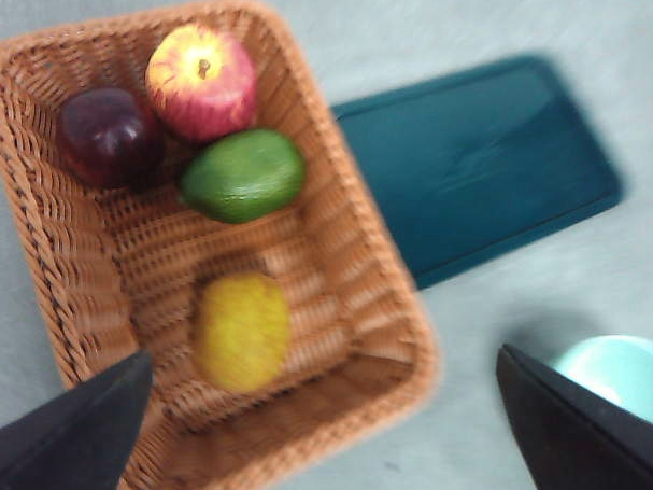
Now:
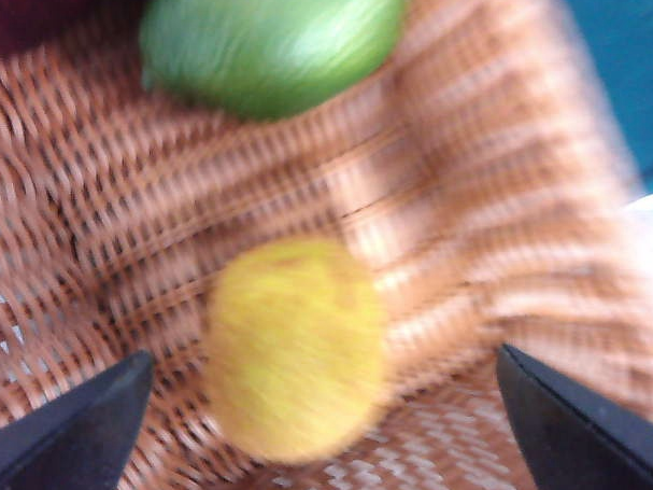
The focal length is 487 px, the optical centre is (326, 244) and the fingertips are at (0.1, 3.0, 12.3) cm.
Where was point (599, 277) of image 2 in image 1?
[395, 295]
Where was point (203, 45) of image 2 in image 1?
[211, 185]
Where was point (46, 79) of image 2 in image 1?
[122, 199]
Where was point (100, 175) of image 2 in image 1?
[143, 249]
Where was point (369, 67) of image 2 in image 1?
[285, 200]
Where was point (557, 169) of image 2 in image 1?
[372, 244]
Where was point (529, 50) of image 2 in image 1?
[357, 193]
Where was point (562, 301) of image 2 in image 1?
[382, 315]
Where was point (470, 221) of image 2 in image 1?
[340, 280]
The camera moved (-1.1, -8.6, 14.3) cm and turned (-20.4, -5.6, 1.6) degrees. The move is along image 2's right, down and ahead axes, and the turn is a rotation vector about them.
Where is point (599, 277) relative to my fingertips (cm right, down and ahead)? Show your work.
In image 1: (395, 295)
Lens distortion: small
With the camera's turn undone = (395, 295) rotated by (20.4, 5.6, -1.6) degrees = (447, 115)
Parallax in y = 115 - 277 = -162 px
Pixels from centre = 115 - 244 = -129 px
Depth = (focal length * move down - pixels from centre * move ahead) / parallax = (487 * (-8.6) - (-129) * 14.3) / (-162) = (-4188.2 - (-1844.7)) / (-162) = -2343.5 / (-162) = 14.5 cm
Right of the camera = (x - centre x) * depth / focal length = (599 - 326) * 14.5 / 487 = 8.1 cm
Down from the camera = (y - centre y) * depth / focal length = (277 - 244) * 14.5 / 487 = 1.0 cm
Offset = (right, down, depth) - fingertips = (8.1, 1.0, 14.5) - (0.1, 3.0, 12.3) = (8.0, -2.0, 2.2) cm
Would the fingertips close on that exact spot? no
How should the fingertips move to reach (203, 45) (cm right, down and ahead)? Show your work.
In image 1: (211, 185)
Lens distortion: too large to triangulate
Depth ≈ 13.7 cm
Right of the camera = (x - centre x) * depth / focal length = (203 - 326) * 13.7 / 487 = -3.5 cm
Down from the camera = (y - centre y) * depth / focal length = (45 - 244) * 13.7 / 487 = -5.6 cm
Offset = (right, down, depth) - fingertips = (-3.5, -5.6, 13.7) - (0.1, 3.0, 12.3) = (-3.6, -8.6, 1.4) cm
Would the fingertips close on that exact spot? no
